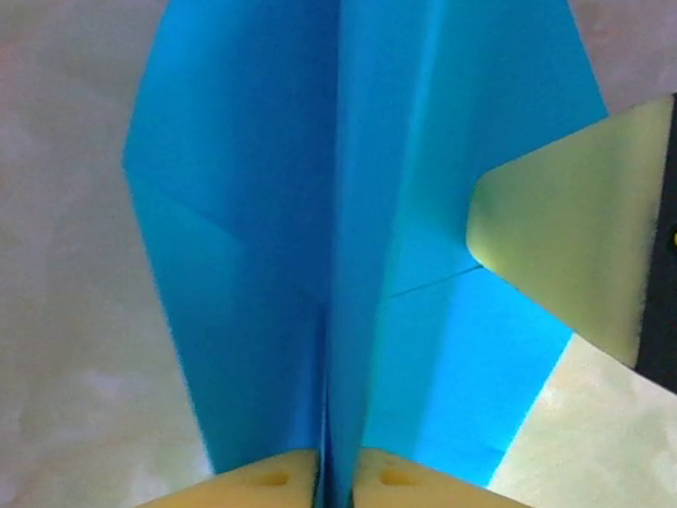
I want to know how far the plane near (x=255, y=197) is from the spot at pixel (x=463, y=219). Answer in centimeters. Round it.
4 centimeters or so.
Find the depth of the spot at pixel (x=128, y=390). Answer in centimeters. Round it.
I'd say 10 centimeters.
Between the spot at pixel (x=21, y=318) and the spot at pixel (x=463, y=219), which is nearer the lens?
Looks like the spot at pixel (x=21, y=318).
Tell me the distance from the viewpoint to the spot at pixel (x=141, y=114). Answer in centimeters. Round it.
9 centimeters.
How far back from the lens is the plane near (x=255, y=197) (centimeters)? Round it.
Its depth is about 10 centimeters.
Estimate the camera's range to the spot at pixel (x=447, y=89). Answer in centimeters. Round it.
About 11 centimeters.
